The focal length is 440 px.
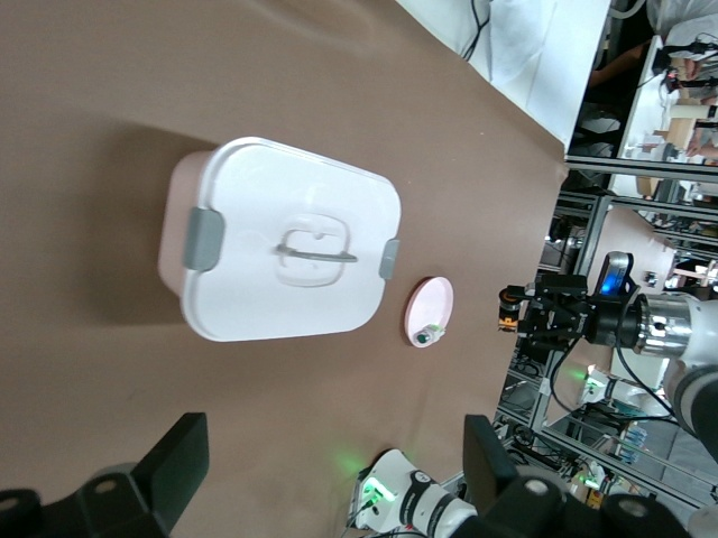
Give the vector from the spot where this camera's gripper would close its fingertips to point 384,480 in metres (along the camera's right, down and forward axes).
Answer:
(0.064, 0.447, 0.901)

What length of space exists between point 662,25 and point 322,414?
7.966ft

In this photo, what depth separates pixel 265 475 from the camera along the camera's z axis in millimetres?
830

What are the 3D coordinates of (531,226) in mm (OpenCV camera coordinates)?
(557, -155, 1434)

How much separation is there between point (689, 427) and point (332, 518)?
0.828 metres

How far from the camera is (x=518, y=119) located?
3.902 ft

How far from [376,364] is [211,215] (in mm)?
640

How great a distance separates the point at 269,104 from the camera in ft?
2.093

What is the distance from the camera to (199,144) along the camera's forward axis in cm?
57.9

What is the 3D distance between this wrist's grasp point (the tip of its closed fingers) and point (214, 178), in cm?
35.6

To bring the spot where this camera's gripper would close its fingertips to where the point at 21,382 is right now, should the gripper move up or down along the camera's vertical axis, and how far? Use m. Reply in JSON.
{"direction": "down", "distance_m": 0.065}

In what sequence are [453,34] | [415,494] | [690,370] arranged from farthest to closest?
[415,494], [453,34], [690,370]

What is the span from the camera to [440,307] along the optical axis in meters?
1.111

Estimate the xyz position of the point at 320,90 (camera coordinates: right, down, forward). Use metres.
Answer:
(-0.068, -0.295, 0.695)

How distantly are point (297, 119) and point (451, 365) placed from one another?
2.847 feet

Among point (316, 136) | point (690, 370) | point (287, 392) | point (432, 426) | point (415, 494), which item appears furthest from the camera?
point (432, 426)

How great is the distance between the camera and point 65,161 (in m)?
0.478

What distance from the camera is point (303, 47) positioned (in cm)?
65.4

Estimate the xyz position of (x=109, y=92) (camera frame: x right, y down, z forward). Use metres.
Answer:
(-0.288, -0.206, 0.490)

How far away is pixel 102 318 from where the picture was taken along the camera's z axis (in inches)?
21.56

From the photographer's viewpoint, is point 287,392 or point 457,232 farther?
point 457,232

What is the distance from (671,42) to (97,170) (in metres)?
2.549

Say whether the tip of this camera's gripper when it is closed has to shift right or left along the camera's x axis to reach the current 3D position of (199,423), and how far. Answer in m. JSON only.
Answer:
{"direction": "left", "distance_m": 0.044}

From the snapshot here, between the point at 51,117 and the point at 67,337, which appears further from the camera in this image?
the point at 67,337

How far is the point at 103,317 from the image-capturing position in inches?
21.59

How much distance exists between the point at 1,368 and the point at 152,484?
1.676 ft

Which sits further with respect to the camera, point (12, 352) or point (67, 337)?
point (67, 337)
